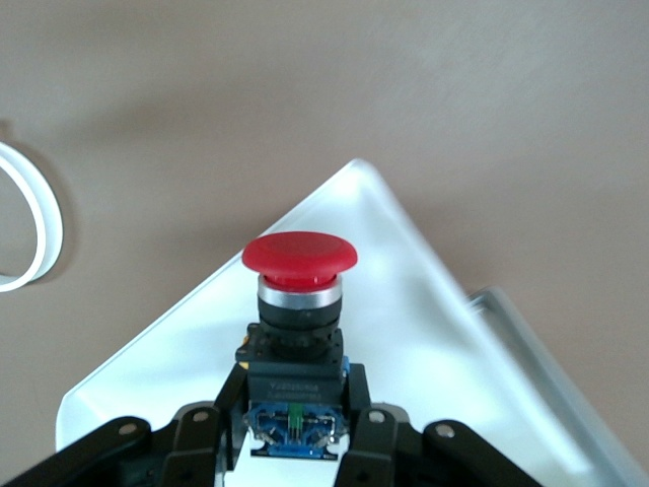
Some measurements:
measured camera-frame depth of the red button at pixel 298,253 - 13.3 cm.
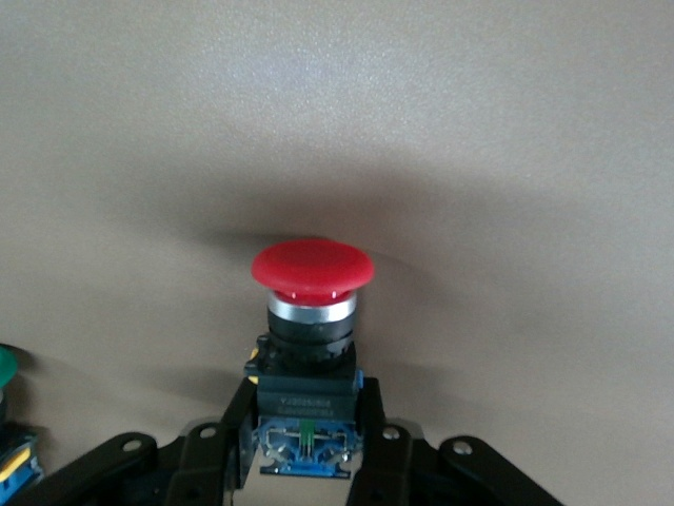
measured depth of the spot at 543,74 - 13.0 cm.
